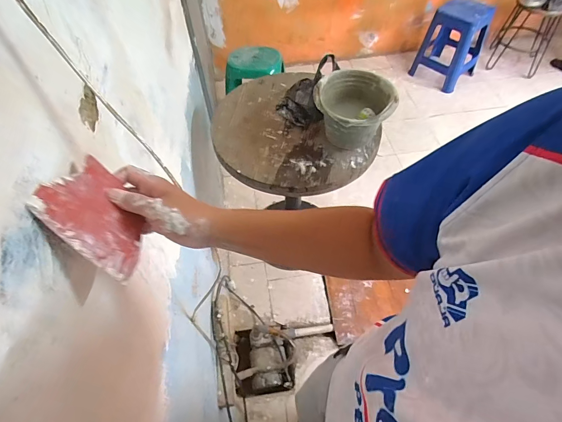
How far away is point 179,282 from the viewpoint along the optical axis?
2.577 feet

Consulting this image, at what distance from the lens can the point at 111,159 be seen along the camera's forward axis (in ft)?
1.686

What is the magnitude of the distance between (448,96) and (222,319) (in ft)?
7.466

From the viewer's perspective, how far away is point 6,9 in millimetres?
302

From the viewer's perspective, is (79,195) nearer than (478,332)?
No

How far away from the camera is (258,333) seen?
54.41 inches

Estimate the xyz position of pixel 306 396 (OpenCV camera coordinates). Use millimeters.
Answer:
(56, 405, 735)

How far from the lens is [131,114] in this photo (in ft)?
1.994

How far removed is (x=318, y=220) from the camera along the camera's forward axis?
443 millimetres

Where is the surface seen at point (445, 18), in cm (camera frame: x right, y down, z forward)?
(111.4, -130.2, 228.5)

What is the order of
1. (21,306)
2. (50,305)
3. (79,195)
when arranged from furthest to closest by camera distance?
(79,195) → (50,305) → (21,306)

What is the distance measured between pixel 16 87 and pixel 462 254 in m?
0.396

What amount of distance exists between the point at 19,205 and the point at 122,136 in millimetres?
314

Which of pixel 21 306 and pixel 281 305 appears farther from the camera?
pixel 281 305

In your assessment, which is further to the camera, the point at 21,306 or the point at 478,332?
the point at 21,306

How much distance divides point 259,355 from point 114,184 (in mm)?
1228

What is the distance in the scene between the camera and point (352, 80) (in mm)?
1089

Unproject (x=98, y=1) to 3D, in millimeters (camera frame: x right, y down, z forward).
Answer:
(-278, -319, 514)

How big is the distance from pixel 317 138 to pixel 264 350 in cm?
91.9

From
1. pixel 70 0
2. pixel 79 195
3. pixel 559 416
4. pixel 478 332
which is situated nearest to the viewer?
pixel 559 416

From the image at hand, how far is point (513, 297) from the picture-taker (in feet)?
0.634

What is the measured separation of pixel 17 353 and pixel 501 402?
34.4cm

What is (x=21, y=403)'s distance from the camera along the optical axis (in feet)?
0.868
